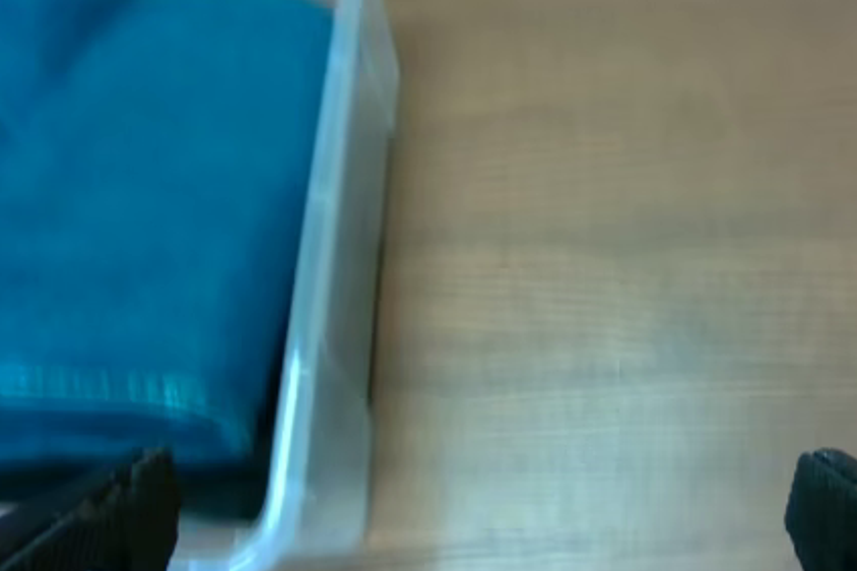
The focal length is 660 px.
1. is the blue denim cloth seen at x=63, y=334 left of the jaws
Yes
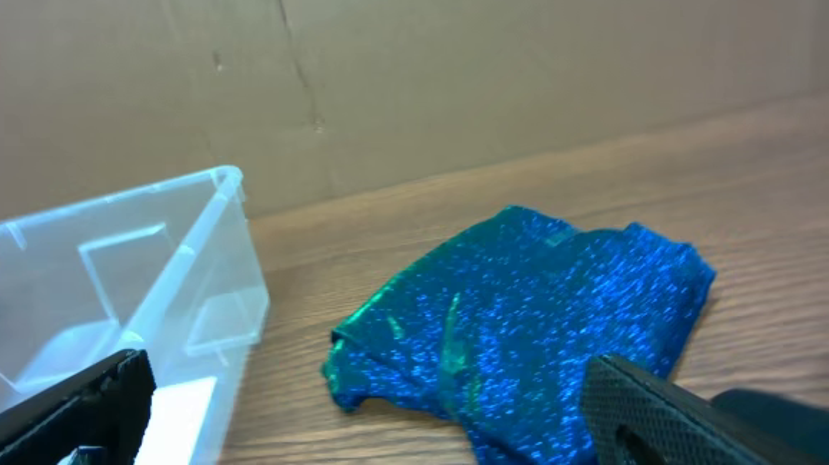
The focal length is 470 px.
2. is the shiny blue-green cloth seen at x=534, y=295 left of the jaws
No
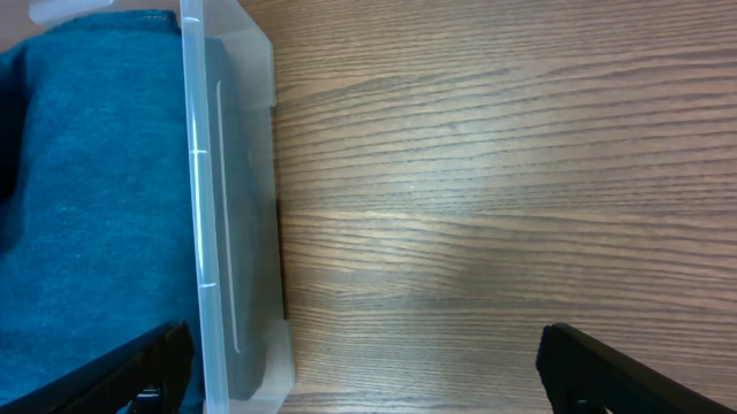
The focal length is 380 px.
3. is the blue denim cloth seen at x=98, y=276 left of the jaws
Yes
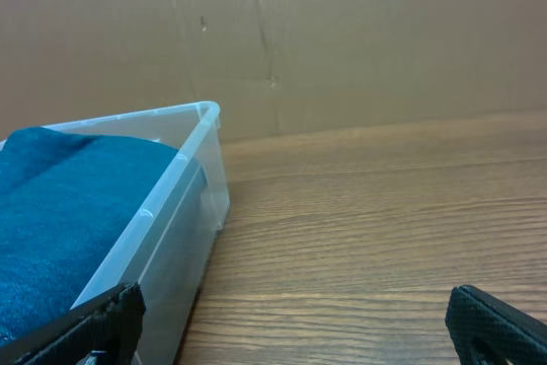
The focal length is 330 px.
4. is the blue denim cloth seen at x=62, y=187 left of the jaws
Yes
